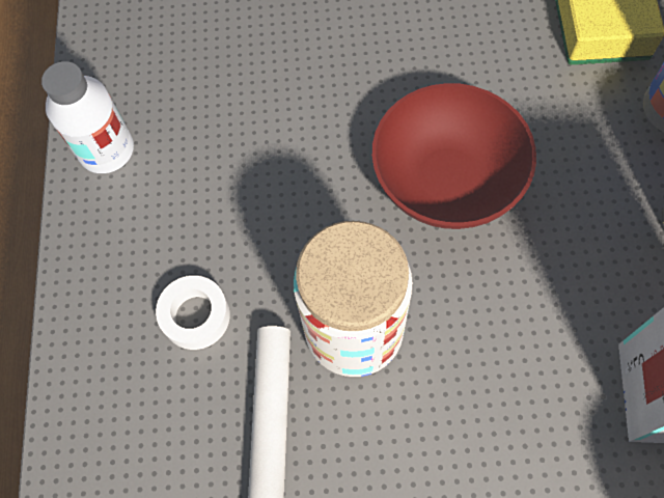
nearer the camera? the bowl at [453, 156] or the jar at [353, 297]
Tell me briefly.
That's the jar.
nearer the camera? the spot at [366, 340] or the bottle at [86, 118]
Tell me briefly.
That's the spot at [366, 340].
nearer the camera? the spot at [627, 28] or the spot at [432, 489]
Tell me briefly.
That's the spot at [432, 489].
nearer the camera? the spot at [330, 55] or the spot at [35, 217]
Tell me briefly.
That's the spot at [330, 55].
quick q: the spot at [472, 397] under 100 centimeters from the cam? Write 1 for yes and 0 for no.
1
How far away does the spot at [103, 137] sit from the point where this was shot? No need to be exact. Tell me briefly.
It's roughly 60 centimeters from the lens.
If I drew a straight line from the bowl at [453, 156] to the bottle at [86, 118], how long would it be? No need to be exact. Tell me briefly.
Just about 30 centimeters.
